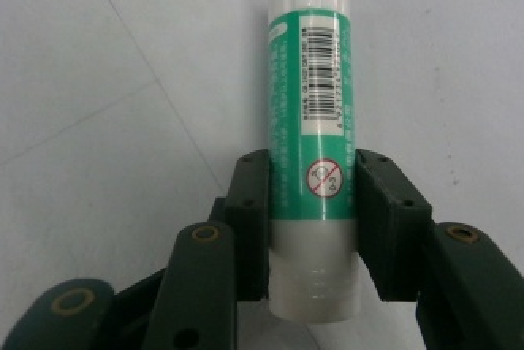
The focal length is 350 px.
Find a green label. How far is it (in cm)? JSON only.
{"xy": [311, 132], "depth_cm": 7.6}
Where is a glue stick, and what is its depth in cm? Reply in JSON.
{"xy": [312, 290], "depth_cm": 7.4}
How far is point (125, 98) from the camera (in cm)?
11.1
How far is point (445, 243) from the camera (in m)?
0.064
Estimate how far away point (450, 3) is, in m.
0.126
